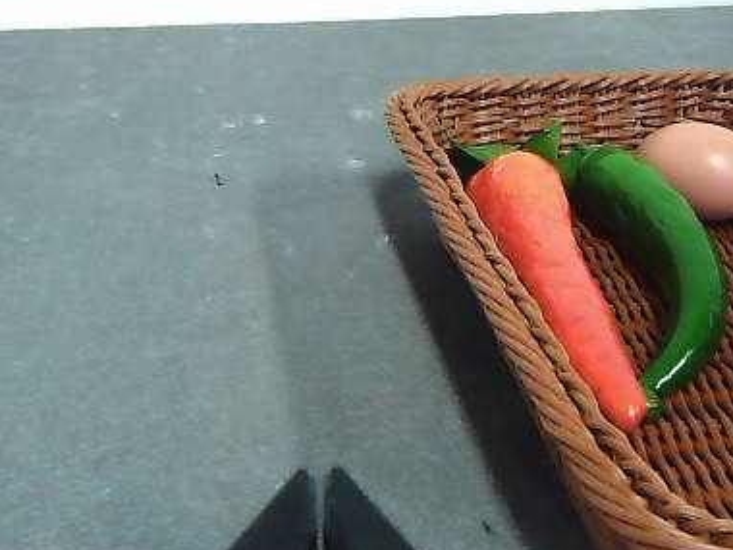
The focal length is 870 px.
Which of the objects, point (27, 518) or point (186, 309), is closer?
point (27, 518)

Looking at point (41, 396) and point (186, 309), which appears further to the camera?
point (186, 309)

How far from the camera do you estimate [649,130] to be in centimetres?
45.4

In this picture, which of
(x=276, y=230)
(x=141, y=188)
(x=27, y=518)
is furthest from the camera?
(x=141, y=188)

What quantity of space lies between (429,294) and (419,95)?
0.324 ft

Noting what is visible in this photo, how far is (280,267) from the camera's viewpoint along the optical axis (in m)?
0.406

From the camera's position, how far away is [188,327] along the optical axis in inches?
14.29

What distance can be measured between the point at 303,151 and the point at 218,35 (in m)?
0.238

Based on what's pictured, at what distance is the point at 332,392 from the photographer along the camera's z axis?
331mm

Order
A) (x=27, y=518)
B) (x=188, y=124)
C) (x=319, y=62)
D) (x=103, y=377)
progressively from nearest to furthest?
1. (x=27, y=518)
2. (x=103, y=377)
3. (x=188, y=124)
4. (x=319, y=62)

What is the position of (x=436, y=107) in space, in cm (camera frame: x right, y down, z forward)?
(3.4, -8.1, 42.5)

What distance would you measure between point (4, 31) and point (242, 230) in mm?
389

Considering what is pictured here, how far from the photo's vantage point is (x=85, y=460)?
29.6 cm

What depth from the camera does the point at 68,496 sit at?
0.281 meters

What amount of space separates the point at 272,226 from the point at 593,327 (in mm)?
185

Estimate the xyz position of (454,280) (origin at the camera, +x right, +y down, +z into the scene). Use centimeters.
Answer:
(4.0, 0.3, 40.1)

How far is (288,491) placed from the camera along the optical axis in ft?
0.369

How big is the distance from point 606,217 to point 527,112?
0.233 feet

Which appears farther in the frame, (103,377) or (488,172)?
(488,172)

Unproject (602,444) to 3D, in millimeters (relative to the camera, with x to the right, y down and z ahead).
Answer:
(58, 42, 220)

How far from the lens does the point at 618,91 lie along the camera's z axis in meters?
0.445

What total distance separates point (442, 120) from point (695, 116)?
132mm

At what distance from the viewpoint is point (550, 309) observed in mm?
315
